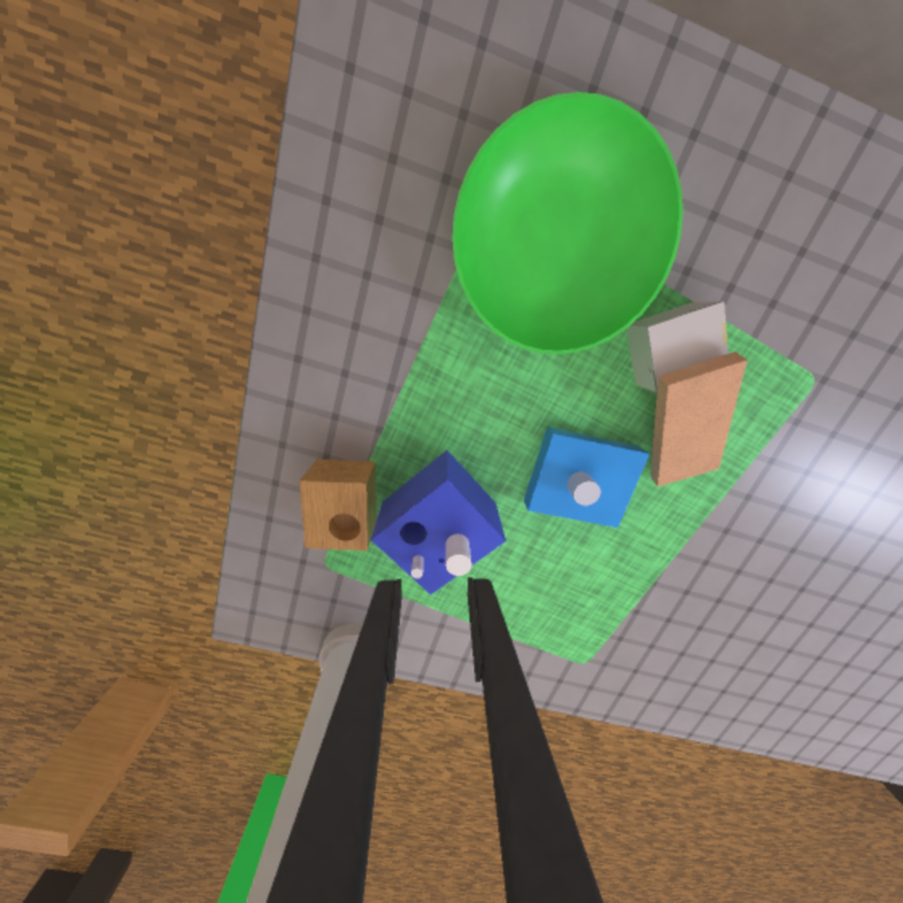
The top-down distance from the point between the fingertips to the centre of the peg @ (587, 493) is 16.0 centimeters.
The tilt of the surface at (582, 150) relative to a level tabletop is 34°.
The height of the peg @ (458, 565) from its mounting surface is 3.1 centimeters.
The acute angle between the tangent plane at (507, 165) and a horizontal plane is 39°.
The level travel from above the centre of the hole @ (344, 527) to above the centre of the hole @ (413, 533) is 6.8 centimeters.
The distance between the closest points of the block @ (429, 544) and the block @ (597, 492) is 3.0 centimeters.
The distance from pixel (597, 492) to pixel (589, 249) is 21.9 centimeters.
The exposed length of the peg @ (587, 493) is 2.3 centimeters.
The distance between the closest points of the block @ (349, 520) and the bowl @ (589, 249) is 17.5 centimeters.
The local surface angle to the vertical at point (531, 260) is 90°.
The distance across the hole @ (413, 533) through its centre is 2.4 centimeters.
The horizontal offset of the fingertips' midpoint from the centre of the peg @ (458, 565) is 11.3 centimeters.
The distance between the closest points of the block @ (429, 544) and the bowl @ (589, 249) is 12.3 centimeters.
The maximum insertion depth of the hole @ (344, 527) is 1.8 centimeters.
